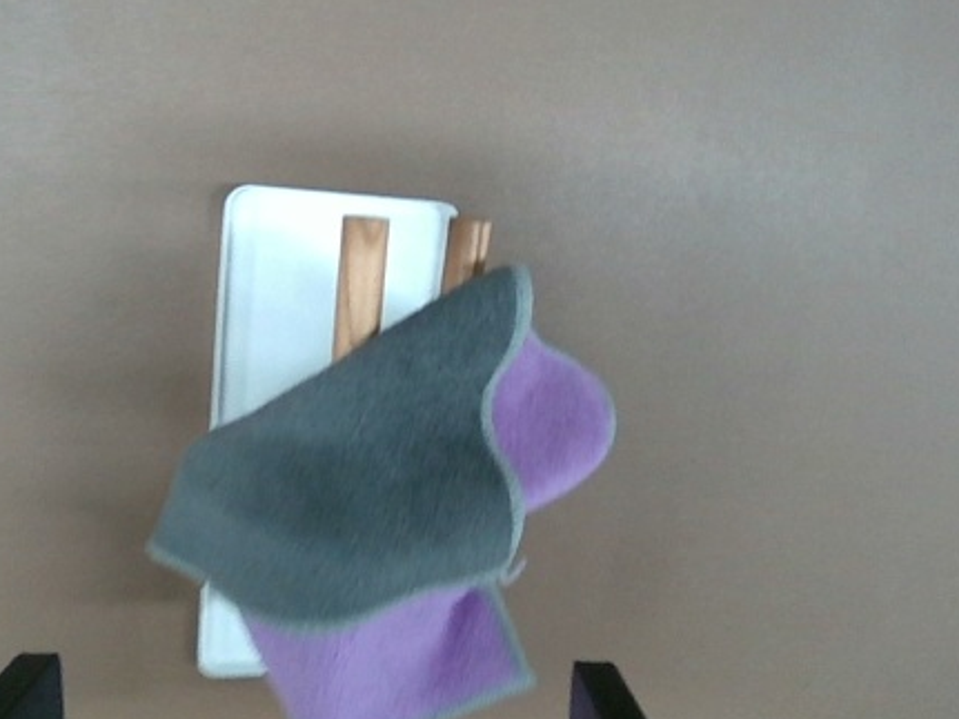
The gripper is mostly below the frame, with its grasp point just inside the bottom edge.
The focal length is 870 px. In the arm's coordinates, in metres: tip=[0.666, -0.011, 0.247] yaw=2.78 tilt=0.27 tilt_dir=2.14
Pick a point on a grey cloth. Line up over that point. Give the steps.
Grey cloth: at (363, 490)
Where the gripper would land: (255, 471)
Gap right in the image ≈ 0.033 m
Gap up in the image ≈ -0.003 m
Image right, in the arm's axes = (cos(yaw), sin(yaw)) = (cos(2.78), sin(2.78)) = (-0.935, 0.354)
Image up, in the arm's axes = (-sin(yaw), cos(yaw)) = (-0.354, -0.935)
Move = gap right × image right + gap up × image up = 0.033 × (-0.935, 0.354) + (-0.003) × (-0.354, -0.935) = (-0.030, 0.014) m
Target = tip + move = (0.666, -0.011) + (-0.030, 0.014) = (0.636, 0.003) m
Length of the move = √((-0.030)² + 0.014²) = 0.033 m
Lined up before moving (within 0.02 m)? 0.033 ≥ 0.02, so no
